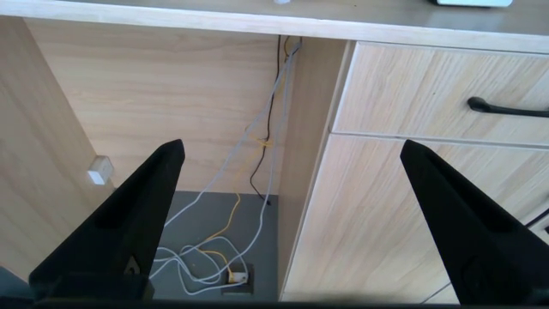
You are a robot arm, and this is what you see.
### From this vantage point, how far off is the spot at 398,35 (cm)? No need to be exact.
Estimated at 26 cm.

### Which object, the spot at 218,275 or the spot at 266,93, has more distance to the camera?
The spot at 218,275, by depth.

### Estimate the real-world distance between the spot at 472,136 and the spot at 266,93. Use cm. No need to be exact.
Roughly 72 cm in a straight line.

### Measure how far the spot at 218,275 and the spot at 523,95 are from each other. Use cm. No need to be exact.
About 113 cm apart.

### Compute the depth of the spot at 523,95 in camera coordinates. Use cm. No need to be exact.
32 cm.

